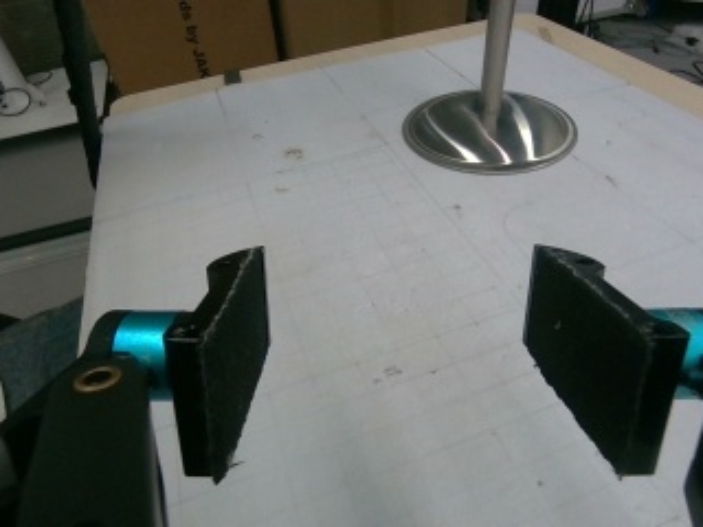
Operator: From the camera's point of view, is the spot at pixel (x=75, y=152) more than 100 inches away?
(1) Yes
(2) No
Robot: (2) No
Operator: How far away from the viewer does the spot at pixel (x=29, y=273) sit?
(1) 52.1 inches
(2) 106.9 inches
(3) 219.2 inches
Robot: (1) 52.1 inches
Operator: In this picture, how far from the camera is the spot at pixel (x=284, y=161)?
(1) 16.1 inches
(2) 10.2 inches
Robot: (1) 16.1 inches
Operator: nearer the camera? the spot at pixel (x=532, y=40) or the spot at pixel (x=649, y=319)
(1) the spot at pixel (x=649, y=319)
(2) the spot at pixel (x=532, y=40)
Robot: (1) the spot at pixel (x=649, y=319)
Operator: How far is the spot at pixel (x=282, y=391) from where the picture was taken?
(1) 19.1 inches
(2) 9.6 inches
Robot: (2) 9.6 inches
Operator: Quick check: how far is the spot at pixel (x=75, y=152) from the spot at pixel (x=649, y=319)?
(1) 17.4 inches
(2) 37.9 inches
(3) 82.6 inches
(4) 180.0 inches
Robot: (3) 82.6 inches
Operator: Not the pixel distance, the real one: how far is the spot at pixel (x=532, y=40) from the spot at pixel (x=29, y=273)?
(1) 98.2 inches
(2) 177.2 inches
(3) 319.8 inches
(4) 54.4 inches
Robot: (4) 54.4 inches
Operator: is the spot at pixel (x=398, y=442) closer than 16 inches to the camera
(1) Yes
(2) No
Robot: (1) Yes
